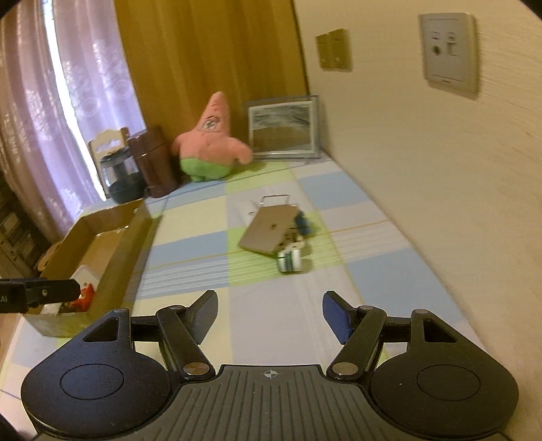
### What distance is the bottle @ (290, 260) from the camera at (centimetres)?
35.3 cm

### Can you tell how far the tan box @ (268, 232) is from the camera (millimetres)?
399 mm

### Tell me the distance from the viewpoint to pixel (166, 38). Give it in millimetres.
505 mm

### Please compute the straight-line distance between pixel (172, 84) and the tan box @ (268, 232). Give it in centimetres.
54.4 cm

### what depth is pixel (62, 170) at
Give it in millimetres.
1354 mm

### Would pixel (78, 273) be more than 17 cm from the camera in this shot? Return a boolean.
true

